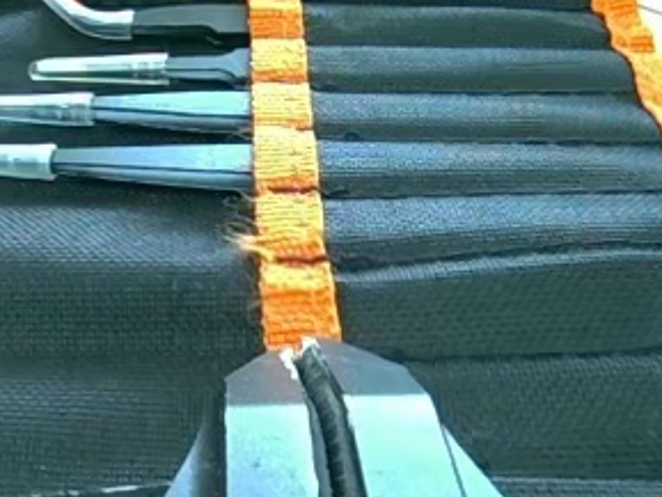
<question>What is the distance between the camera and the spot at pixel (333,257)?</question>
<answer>~13.0 centimeters</answer>
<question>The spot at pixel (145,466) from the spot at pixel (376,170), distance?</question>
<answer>~6.1 centimeters</answer>
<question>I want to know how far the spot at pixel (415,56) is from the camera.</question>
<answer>~17.6 centimeters</answer>
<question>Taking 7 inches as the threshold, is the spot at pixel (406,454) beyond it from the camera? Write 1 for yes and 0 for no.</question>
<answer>0</answer>
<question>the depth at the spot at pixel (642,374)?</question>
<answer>~12.1 centimeters</answer>
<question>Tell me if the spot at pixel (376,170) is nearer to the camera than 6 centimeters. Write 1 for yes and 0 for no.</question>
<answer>0</answer>
